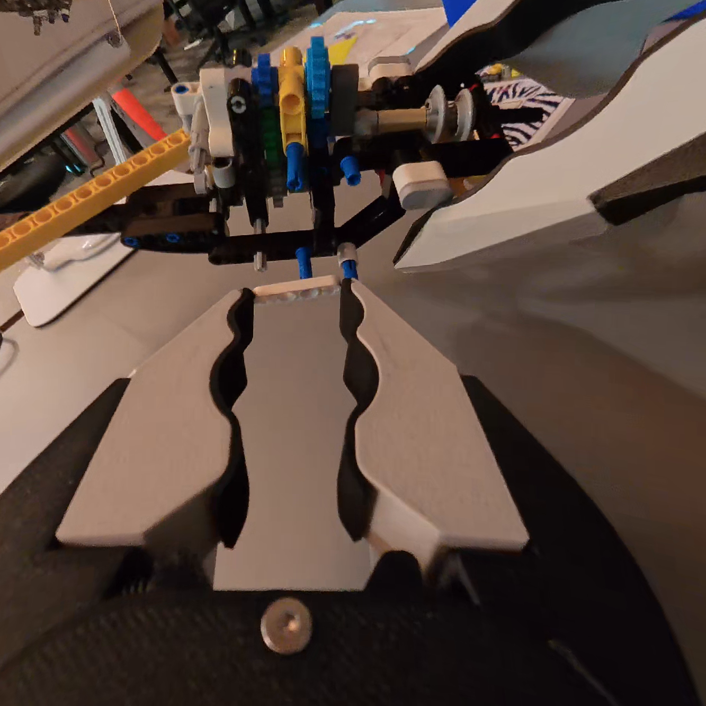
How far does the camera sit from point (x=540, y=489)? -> 77 millimeters.
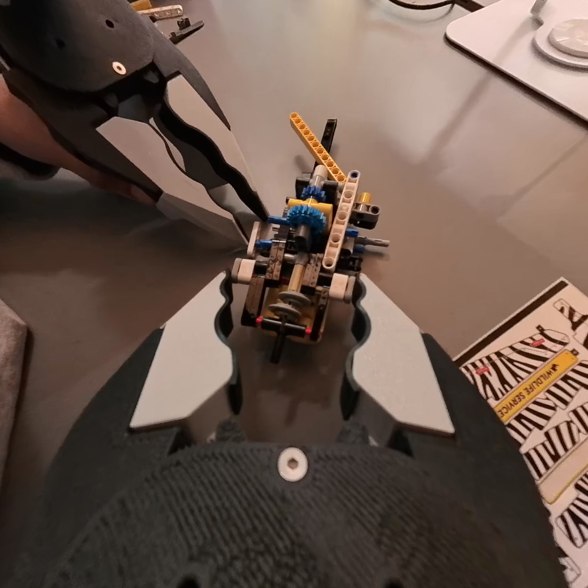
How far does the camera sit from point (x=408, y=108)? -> 241 millimeters.
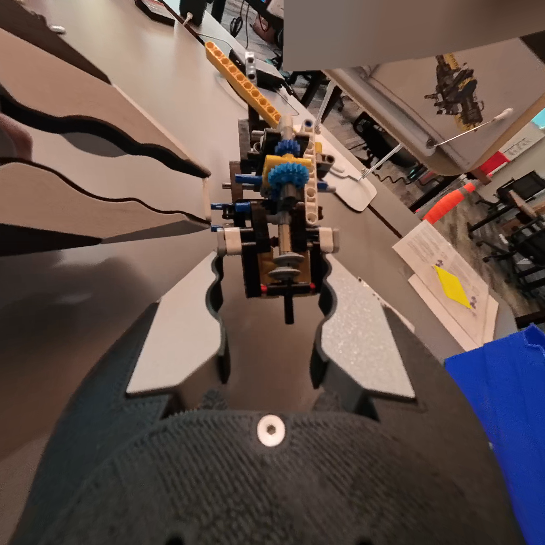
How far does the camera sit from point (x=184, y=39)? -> 442 millimeters.
